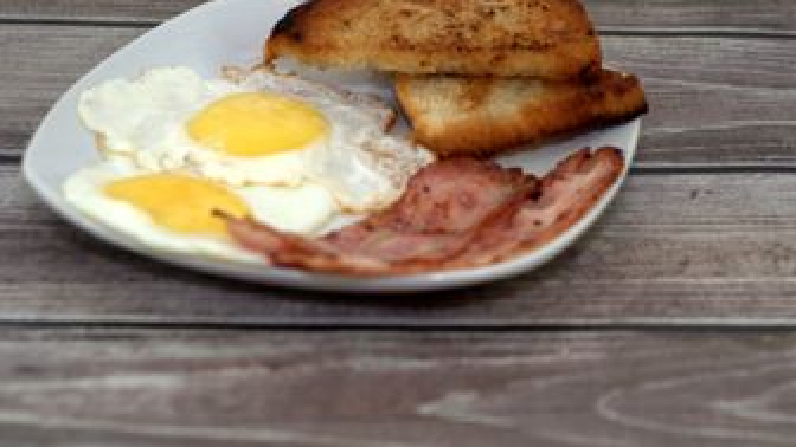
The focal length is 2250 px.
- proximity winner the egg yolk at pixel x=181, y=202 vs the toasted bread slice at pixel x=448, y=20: The egg yolk
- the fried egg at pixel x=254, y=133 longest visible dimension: 0.128m
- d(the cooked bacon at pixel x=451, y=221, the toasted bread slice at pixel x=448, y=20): 0.122m
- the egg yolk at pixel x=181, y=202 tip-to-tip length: 0.049m
